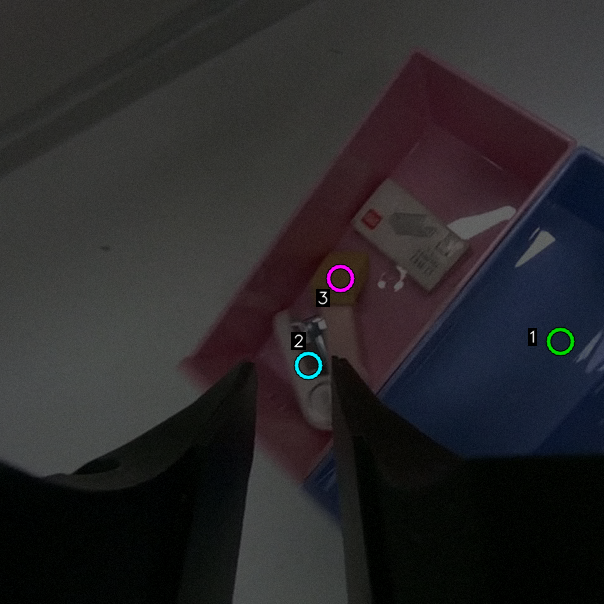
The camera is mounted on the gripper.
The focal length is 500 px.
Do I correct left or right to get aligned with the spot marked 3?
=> Right.
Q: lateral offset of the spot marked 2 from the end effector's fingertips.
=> Right: 0.2 in.
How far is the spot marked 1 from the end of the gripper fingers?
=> 5.7 in.
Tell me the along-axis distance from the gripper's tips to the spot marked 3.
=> 3.4 in.
